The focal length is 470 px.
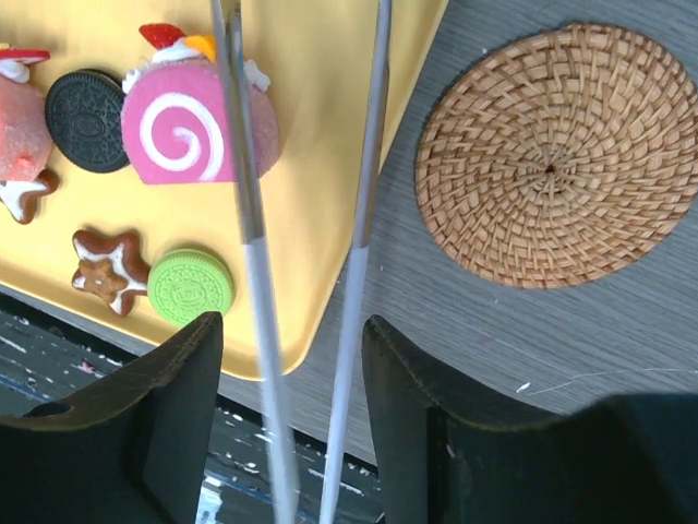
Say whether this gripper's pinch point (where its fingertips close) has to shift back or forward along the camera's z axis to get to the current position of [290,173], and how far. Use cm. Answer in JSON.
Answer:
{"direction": "forward", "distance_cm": 6.8}

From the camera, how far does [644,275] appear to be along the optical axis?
221 millimetres

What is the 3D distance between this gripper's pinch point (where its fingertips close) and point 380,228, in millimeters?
91

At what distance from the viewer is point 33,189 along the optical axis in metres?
0.223

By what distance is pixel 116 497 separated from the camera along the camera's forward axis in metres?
0.061

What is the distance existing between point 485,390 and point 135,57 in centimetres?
19.9

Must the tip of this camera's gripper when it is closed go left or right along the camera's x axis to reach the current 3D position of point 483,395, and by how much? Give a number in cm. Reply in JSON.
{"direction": "right", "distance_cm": 4.3}

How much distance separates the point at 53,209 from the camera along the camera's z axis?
23.8 centimetres

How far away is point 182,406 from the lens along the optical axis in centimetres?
9.6

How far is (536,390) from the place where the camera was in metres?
0.254

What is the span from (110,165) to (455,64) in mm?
157

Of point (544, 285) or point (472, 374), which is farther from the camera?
point (472, 374)

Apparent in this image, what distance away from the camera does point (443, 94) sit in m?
0.197

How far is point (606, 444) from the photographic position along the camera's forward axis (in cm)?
4.0

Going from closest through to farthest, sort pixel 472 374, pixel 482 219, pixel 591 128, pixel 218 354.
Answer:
pixel 218 354
pixel 591 128
pixel 482 219
pixel 472 374

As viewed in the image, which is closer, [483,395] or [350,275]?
[483,395]

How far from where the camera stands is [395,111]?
0.640 ft

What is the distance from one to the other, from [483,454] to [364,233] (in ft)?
0.558

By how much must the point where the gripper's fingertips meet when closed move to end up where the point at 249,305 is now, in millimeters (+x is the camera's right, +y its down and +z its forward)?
(-35, 3, 102)

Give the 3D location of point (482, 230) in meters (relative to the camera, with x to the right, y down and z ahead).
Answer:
(0.058, -0.014, 0.215)

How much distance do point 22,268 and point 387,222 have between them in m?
0.211

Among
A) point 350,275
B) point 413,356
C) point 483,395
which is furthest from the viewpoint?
point 350,275

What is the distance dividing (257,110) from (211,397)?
0.111 metres

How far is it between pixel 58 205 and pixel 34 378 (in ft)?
0.464

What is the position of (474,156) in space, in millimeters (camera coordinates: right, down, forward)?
(52, -44, 203)

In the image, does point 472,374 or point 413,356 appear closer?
point 413,356

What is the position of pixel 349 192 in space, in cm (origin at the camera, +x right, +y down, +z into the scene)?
(0.0, -3.2, 21.7)
